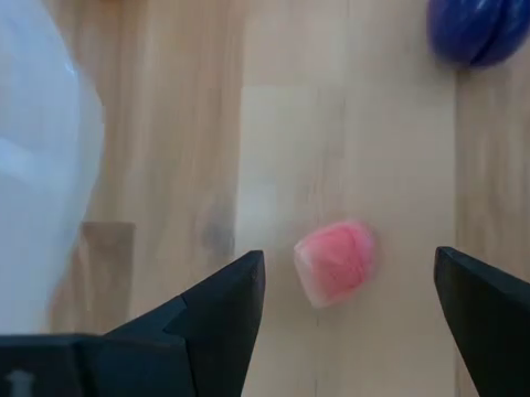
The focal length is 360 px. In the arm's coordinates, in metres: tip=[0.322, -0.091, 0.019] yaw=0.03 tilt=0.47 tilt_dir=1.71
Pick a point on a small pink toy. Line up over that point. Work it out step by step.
Small pink toy: at (335, 253)
Spot straight below the gripper: (345, 261)
Error right in the picture ≈ -0.004 m
Error up in the picture ≈ 0.003 m
Picture right, in the arm's axes = (cos(yaw), sin(yaw)) = (cos(0.03), sin(0.03)) = (1.000, 0.030)
Picture up, in the arm's axes = (-sin(yaw), cos(yaw)) = (-0.030, 1.000)
Move = error right * picture right + error up * picture up = -0.004 * (1.000, 0.030) + 0.003 * (-0.030, 1.000) = (-0.004, 0.003) m
Target = tip + move = (0.322, -0.091) + (-0.004, 0.003) = (0.318, -0.088) m
Distance to move = sqrt((-0.004)^2 + 0.003^2) = 0.005 m
Lined up before the move (within 0.02 m)? 0.005 < 0.02, so yes
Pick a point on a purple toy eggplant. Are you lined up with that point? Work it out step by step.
Purple toy eggplant: at (479, 29)
Spot straight below the gripper: (345, 261)
Error right in the picture ≈ 0.043 m
Error up in the picture ≈ 0.077 m
Picture right, in the arm's axes = (cos(yaw), sin(yaw)) = (cos(0.03), sin(0.03)) = (1.000, 0.030)
Picture up, in the arm's axes = (-sin(yaw), cos(yaw)) = (-0.030, 1.000)
Move = error right * picture right + error up * picture up = 0.043 * (1.000, 0.030) + 0.077 * (-0.030, 1.000) = (0.041, 0.078) m
Target = tip + move = (0.322, -0.091) + (0.041, 0.078) = (0.363, -0.013) m
Distance to move = sqrt(0.041^2 + 0.078^2) = 0.088 m
Lined up (within 0.02 m)? 0.088 >= 0.02, so no
